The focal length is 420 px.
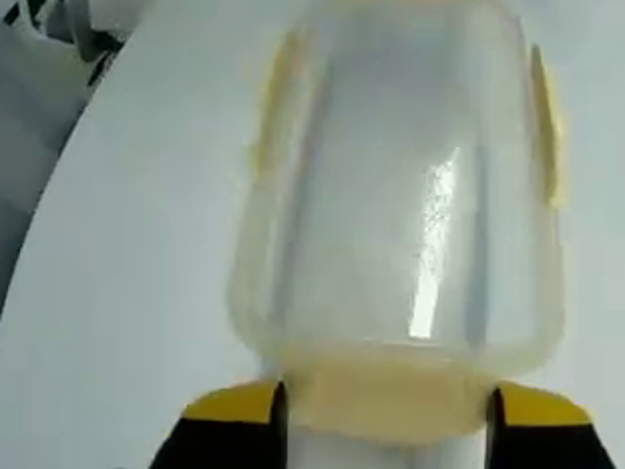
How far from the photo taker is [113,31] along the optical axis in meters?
0.70

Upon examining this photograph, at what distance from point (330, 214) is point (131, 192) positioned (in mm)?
132

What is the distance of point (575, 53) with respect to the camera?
0.28 m

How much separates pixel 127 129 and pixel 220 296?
0.458 feet

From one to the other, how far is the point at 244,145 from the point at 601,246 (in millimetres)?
233

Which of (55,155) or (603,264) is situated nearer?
(603,264)

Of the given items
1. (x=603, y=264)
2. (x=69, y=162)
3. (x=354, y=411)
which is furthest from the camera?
(x=69, y=162)

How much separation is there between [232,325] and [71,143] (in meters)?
0.18

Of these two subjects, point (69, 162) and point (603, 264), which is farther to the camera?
point (69, 162)

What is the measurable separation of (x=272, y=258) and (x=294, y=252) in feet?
0.04

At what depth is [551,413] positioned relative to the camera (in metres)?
0.09

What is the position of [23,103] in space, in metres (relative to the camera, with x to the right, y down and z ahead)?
(-0.225, -0.088, 0.256)

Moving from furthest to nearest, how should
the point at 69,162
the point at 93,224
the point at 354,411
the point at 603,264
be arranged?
1. the point at 69,162
2. the point at 93,224
3. the point at 603,264
4. the point at 354,411

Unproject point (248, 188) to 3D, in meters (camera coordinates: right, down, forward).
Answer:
(-0.038, -0.026, 0.247)

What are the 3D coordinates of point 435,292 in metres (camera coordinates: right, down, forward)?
(0.057, 0.029, 0.194)

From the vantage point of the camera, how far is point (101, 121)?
277mm

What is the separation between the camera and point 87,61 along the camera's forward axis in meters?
0.77

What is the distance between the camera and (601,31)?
289 mm

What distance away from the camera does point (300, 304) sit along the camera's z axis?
7.98 inches

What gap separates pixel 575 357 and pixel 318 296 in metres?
0.14

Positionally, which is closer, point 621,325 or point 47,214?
point 621,325

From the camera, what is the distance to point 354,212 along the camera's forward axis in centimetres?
21.0

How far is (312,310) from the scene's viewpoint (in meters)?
0.20
